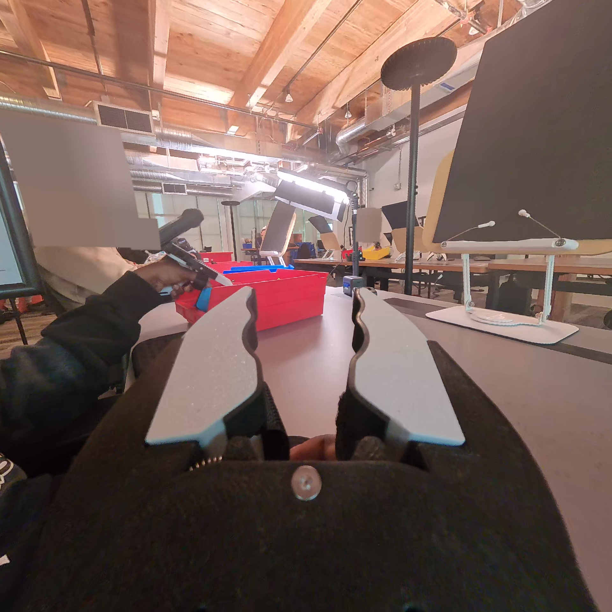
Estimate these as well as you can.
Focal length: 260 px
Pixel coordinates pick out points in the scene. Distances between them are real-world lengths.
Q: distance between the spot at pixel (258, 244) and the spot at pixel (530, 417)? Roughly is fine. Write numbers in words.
four hundred twenty-nine centimetres

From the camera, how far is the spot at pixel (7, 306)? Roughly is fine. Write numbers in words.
three hundred twenty-three centimetres

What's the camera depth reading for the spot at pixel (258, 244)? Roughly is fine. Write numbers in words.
four hundred twenty-six centimetres

